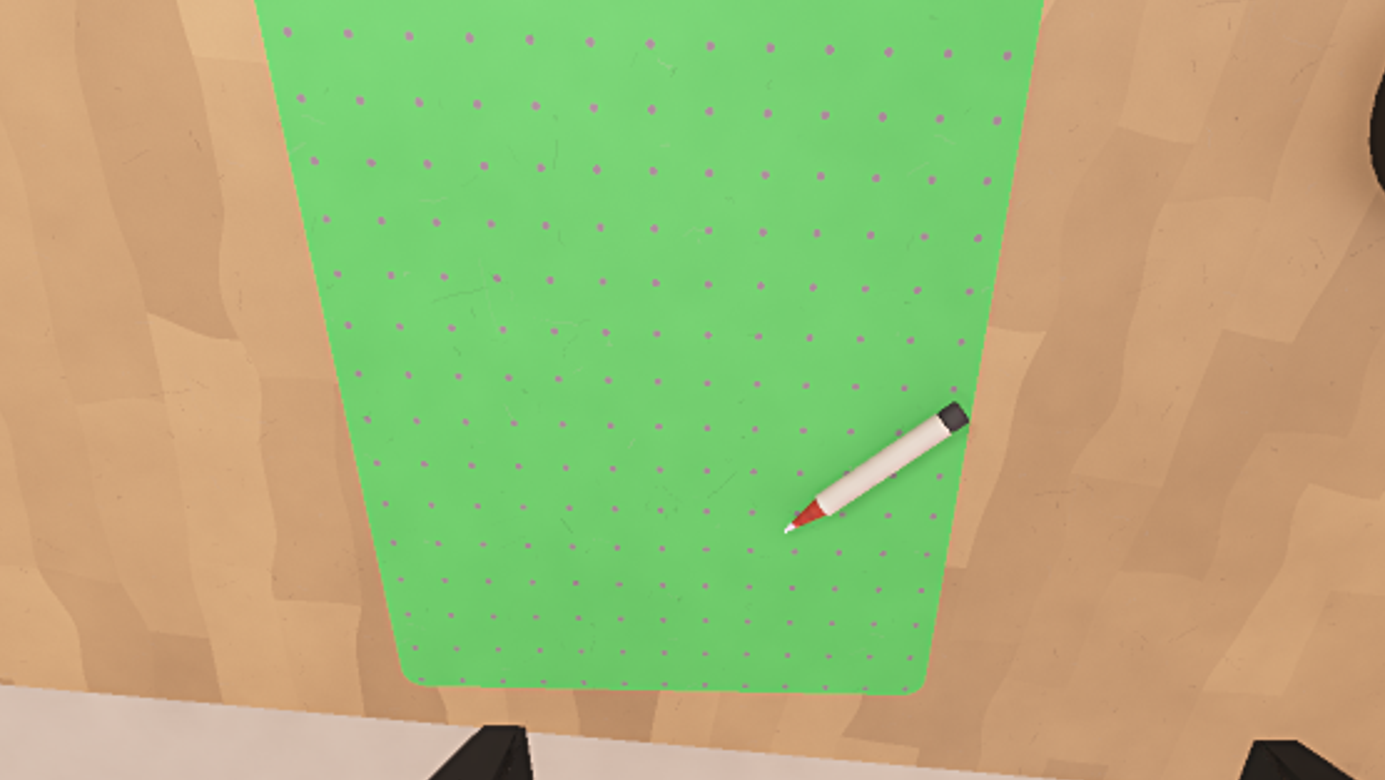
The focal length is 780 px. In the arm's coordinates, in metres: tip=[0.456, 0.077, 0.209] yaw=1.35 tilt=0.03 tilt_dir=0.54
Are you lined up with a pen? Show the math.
Pen: pixel (883, 464)
Going straight down, the gripper lands at: (787, 291)
Gap right in the picture ≈ 0.041 m
Gap up in the picture ≈ -0.068 m
Picture right, in the arm's axes = (cos(yaw), sin(yaw)) = (cos(1.35), sin(1.35)) = (0.219, 0.976)
Picture up, in the arm's axes = (-sin(yaw), cos(yaw)) = (-0.976, 0.219)
Move = gap right × picture right + gap up × picture up = 0.041 × (0.219, 0.976) + (-0.068) × (-0.976, 0.219) = (0.075, 0.025) m
Goal = tip + move = (0.456, 0.077) + (0.075, 0.025) = (0.531, 0.102) m
Distance to move = √(0.075² + 0.025²) = 0.079 m
Lined up (within 0.02 m)? 0.079 ≥ 0.02, so no
